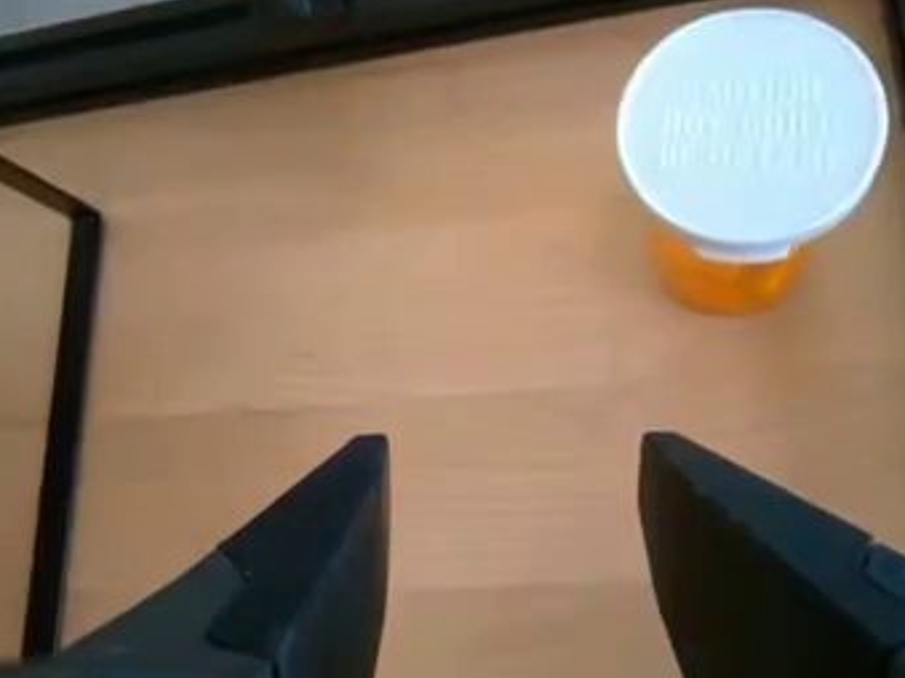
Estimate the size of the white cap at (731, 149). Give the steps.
Physical span ≈ 4.4 cm
Opposite edges: (663, 218), (844, 37)
Span in the image = √((844 − 663)² + (218 − 37)²) = 256 px
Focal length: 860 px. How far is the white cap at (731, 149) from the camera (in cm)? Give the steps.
Distance = focal length × physical span ÷ span in the image = 860 × 4.4 ÷ 256 = 14.8 cm
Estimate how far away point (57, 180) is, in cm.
27.1
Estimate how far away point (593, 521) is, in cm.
20.4
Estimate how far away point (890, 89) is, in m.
0.210
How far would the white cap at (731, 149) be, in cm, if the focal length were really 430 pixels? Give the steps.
Distance = focal length × physical span ÷ span in the image = 430 × 4.4 ÷ 256 = 7.4 cm
